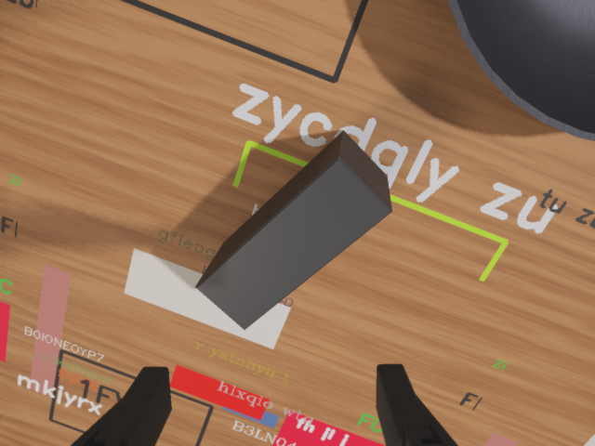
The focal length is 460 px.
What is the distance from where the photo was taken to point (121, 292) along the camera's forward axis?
1.042 feet

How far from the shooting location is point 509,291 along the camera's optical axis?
0.911ft

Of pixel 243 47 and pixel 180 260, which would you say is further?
pixel 180 260

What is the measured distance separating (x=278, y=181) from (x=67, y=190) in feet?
0.446

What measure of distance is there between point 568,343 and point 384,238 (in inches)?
5.31

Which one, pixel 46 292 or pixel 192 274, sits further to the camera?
pixel 46 292

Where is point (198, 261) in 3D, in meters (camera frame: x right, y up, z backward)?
(-0.064, -0.025, -0.299)

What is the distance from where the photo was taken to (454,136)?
246 mm

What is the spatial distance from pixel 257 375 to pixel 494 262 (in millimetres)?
179

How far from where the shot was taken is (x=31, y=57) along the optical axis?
259 millimetres

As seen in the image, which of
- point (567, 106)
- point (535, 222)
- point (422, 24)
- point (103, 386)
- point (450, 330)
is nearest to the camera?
point (567, 106)

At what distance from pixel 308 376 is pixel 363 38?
224 millimetres

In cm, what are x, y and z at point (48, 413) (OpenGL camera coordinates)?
(-20.4, -15.6, -37.8)

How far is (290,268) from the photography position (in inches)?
8.98

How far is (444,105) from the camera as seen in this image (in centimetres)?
24.0

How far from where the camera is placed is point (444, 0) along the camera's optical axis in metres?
0.221

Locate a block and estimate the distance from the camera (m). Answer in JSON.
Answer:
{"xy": [297, 231], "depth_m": 0.219}

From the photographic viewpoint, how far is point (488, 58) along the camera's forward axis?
0.190 meters
